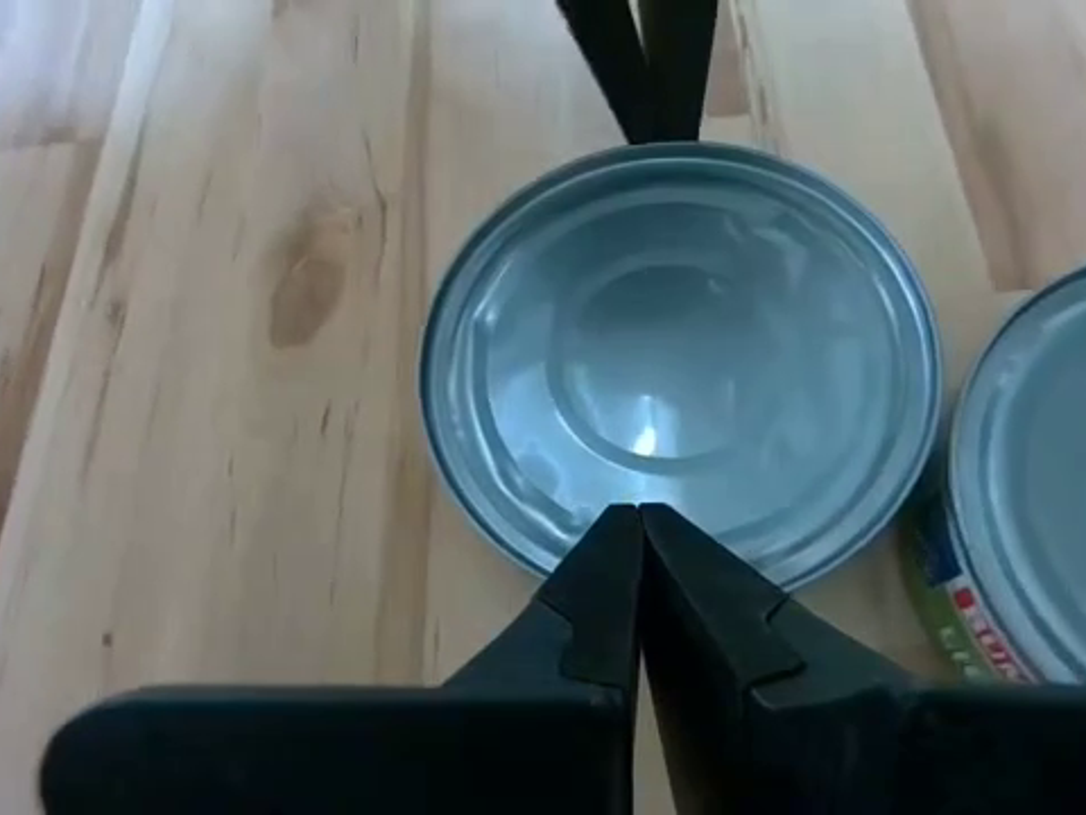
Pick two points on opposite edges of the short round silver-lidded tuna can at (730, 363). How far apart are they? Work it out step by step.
Real size ≈ 8.7 cm
Edge pixels: (424, 346), (939, 375)
Size in pixels = √((939 − 424)² + (375 − 346)²) = 516 px
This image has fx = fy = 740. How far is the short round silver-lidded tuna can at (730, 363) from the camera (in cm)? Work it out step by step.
Depth = focal length × real size ÷ size in pixels = 740 × 8.7 ÷ 516 = 12.5 cm
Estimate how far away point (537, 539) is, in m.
0.12
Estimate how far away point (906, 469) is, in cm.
11.6
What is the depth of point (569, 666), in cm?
6.1
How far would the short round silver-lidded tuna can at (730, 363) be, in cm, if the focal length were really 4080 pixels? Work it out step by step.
Depth = focal length × real size ÷ size in pixels = 4080 × 8.7 ÷ 516 = 68.8 cm
